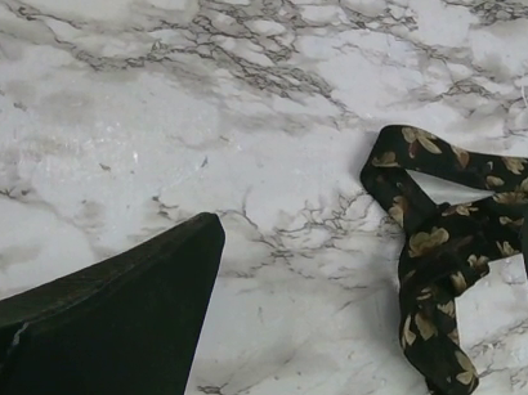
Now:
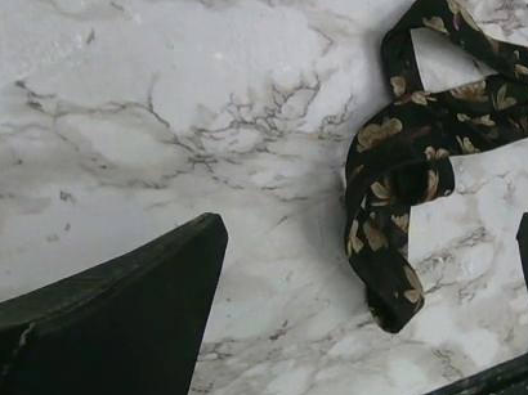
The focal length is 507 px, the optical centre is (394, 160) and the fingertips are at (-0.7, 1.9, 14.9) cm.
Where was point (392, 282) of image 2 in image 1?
[443, 368]
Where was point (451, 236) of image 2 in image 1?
[500, 323]
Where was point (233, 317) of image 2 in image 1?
[302, 389]
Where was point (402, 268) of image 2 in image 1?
[453, 353]
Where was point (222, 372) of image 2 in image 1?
out of view
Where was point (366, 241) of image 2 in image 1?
[418, 332]
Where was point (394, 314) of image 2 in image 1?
out of view
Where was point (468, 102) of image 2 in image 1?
[509, 205]
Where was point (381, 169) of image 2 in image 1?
[432, 276]
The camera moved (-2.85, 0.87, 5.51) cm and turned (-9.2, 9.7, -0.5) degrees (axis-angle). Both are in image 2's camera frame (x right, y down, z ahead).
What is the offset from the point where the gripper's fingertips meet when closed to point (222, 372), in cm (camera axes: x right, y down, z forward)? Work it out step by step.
In image 1: out of view, so can't triangulate
Depth ≈ 28.3 cm
Right of the camera ≈ -9.7 cm
Down from the camera ≈ 12.0 cm
From the fingertips = (right, down, depth) − fingertips = (-9.7, 12.0, 28.3) − (-0.7, 1.9, 14.9) = (-9.0, 10.1, 13.4) cm
Would closing now pinch that exact spot? no
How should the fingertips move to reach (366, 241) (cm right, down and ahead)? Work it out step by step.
In image 1: (418, 332)
Lens distortion: small
With the camera's turn undone = (418, 332) rotated by (9.2, -9.7, 0.5) degrees = (331, 246)
Parallax in x = 331 − 366 = -35 px
Pixels from centre = 331 − 394 = -63 px
Depth = (focal length × move right − pixels from centre × move ahead) / parallax = (507 × (-2.85) − (-63) × 5.51) / (-35) = (-1444.95 − (-347.13)) / (-35) = -1097.82 / (-35) = 31.4 cm
Right of the camera = (x − centre x) × depth / focal length = (366 − 394) × 31.4 / 507 = -1.7 cm
Down from the camera = (y − centre y) × depth / focal length = (241 − 160) × 31.4 / 507 = 5.0 cm
From the fingertips = (right, down, depth) − fingertips = (-1.7, 5.0, 31.4) − (-0.7, 1.9, 14.9) = (-1.0, 3.1, 16.5) cm
Would closing now pinch that exact spot? no
